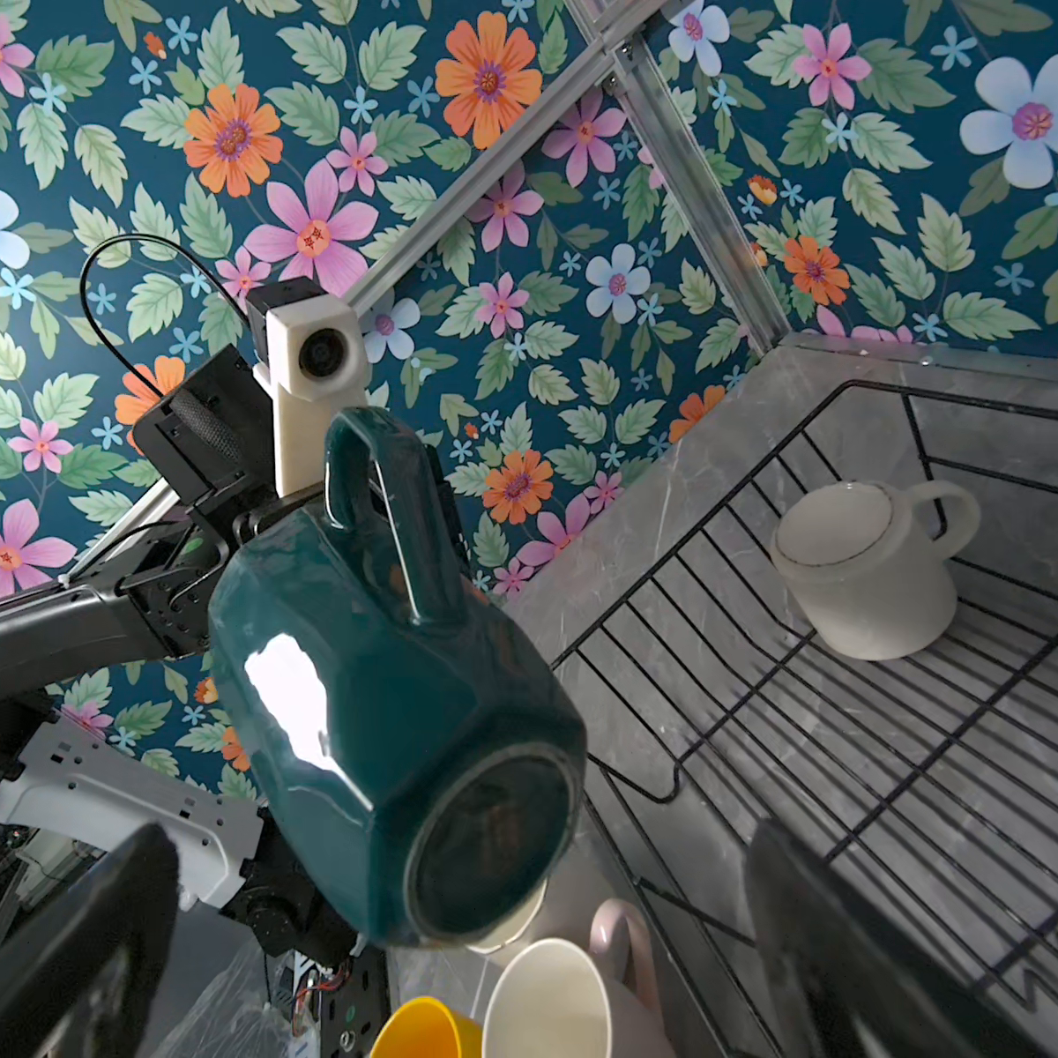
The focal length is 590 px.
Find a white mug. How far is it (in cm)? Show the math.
Position in the image: (859, 563)
Opposite edges: (873, 482), (876, 659)
Size in the image = √((876 - 873)² + (659 - 482)²) = 177 px
Real size ≈ 10.7 cm
Distance from the camera = focal length · real size / size in the image = 590 · 10.7 / 177 = 35.7 cm
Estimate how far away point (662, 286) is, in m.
0.75
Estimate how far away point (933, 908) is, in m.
0.31
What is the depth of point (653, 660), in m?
0.55
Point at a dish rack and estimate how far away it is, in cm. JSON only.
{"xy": [1017, 777], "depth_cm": 31.9}
